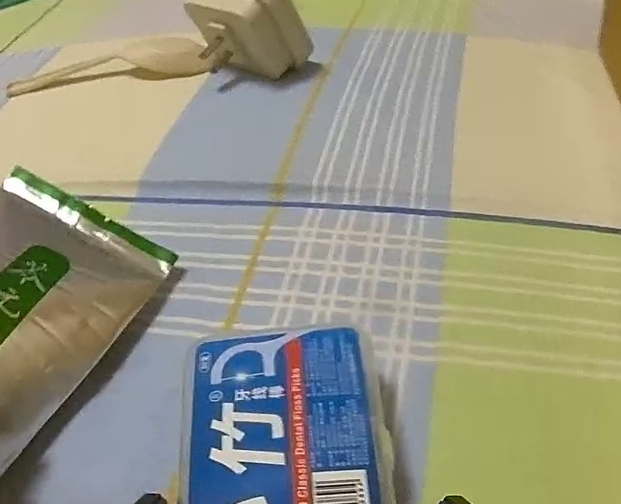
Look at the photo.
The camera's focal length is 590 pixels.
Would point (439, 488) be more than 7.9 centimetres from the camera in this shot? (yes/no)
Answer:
yes
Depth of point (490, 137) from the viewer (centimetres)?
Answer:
Roughly 28.4 centimetres.
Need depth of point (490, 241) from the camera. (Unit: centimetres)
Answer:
It's 23.5 centimetres away.
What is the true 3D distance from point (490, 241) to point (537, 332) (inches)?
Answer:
Around 1.8 inches.
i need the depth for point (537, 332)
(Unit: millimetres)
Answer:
About 202 millimetres from the camera.
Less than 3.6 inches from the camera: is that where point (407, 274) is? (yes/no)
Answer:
no
